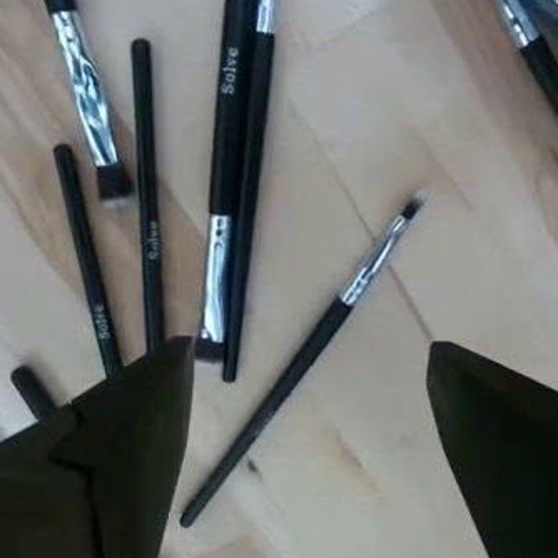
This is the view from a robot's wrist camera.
> Gripper stays still; the metal ferrule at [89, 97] moves. Left or right in the image to align?
right
> Compared to the thin dark paintbrush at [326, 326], does the metal ferrule lie to the left or the right in this wrist-camera image?
left
> On the screen, to get to the thin dark paintbrush, which vertical direction does the metal ferrule need to take?
down
